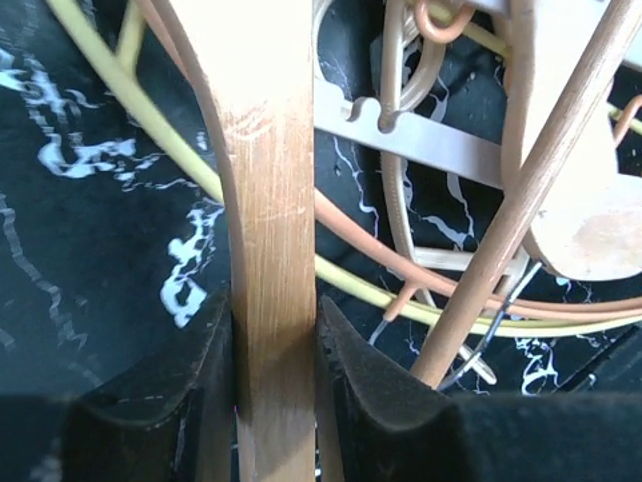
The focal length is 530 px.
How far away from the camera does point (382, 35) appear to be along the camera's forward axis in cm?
20.9

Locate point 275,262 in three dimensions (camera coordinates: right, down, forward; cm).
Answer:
(-1.0, 0.5, 11.7)

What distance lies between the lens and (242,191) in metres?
0.109

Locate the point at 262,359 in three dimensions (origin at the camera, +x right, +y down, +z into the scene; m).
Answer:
(-0.014, 0.028, 0.124)

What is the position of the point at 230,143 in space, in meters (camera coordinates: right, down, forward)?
(-0.018, -0.020, 0.104)

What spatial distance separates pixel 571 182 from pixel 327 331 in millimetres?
119

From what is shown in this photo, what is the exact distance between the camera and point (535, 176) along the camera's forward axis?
0.481 feet

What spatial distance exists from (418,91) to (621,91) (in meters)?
0.122

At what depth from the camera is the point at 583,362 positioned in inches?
13.23

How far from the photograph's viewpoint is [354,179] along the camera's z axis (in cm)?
22.6

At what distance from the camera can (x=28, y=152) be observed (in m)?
0.171

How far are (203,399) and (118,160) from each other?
13.1 cm

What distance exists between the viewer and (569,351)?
32.6cm

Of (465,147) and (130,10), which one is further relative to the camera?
(465,147)

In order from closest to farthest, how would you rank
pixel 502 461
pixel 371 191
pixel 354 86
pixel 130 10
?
1. pixel 502 461
2. pixel 130 10
3. pixel 354 86
4. pixel 371 191

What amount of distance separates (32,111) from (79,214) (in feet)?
0.127

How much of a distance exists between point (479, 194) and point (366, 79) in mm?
84

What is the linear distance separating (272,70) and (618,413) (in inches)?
3.43

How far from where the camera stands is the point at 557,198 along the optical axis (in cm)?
18.5

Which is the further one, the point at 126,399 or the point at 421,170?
the point at 421,170

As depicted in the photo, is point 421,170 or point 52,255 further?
point 421,170

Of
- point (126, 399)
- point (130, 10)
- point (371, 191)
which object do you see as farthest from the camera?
point (371, 191)

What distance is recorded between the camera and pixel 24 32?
159 millimetres
